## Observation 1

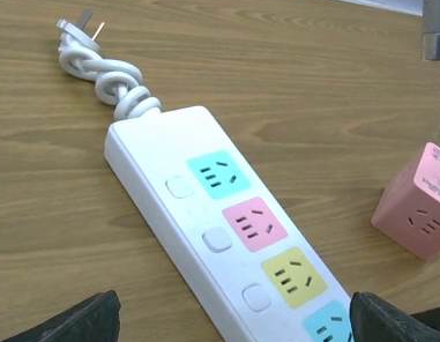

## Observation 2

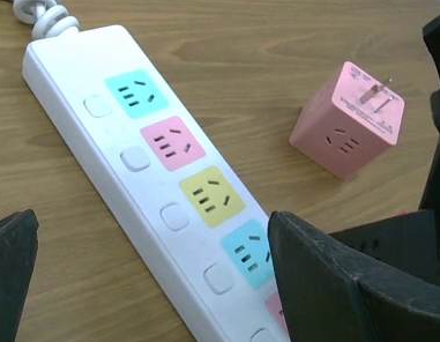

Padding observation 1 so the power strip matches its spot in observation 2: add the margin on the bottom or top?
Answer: bottom
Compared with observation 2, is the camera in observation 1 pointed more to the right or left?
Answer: left
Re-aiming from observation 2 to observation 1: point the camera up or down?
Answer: up
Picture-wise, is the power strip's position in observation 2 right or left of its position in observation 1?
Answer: left
